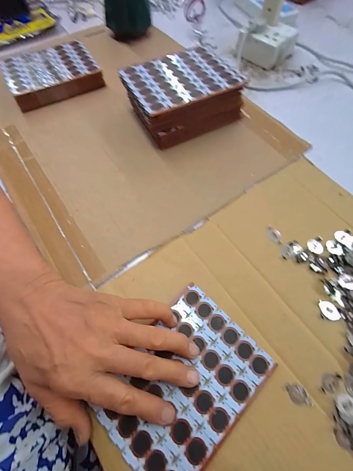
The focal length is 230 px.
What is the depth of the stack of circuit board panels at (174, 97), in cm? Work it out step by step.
Opposite edges: (136, 115), (241, 73)
Real size ≈ 17.7 cm
Size in the image = sqrt((241 - 136)^2 + (115 - 73)^2) = 113 px
Distance = focal length * real size / size in the image = 230 * 17.7 / 113 = 36.0 cm
